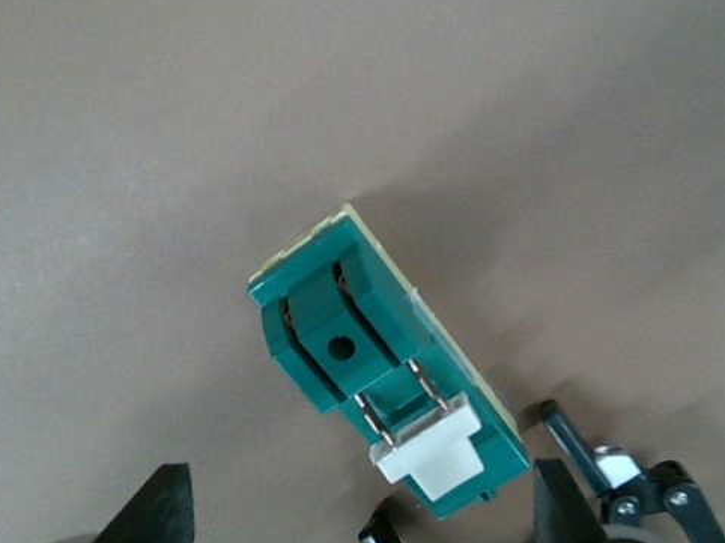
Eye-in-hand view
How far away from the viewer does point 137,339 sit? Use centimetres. I'd estimate 23.6 cm.
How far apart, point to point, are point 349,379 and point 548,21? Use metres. Around 0.138 m, point to point.
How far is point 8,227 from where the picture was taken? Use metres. Approximately 0.224 m.
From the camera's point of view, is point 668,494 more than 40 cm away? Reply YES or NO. NO
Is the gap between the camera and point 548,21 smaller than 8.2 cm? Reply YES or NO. NO
